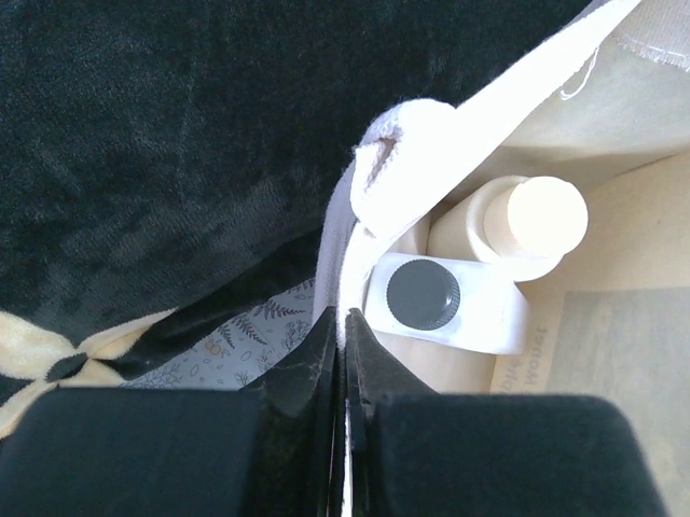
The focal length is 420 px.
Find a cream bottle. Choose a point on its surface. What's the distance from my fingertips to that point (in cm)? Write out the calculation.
Where the fingertips would meet: pixel (337, 317), depth ≈ 14.9 cm
Cream bottle: pixel (521, 221), depth ≈ 23.0 cm
Forward = object depth - fingertip depth = 23.0 - 14.9 = 8.1 cm
Right of the fingertips ≈ 9.9 cm
Down from the fingertips ≈ -4.3 cm
Distance = √(forward² + right² + down²) = √(8.1² + 9.9² + (-4.3)²) = 13.5 cm
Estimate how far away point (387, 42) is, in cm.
19.3
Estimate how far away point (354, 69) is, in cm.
19.3
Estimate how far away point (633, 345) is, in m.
0.262
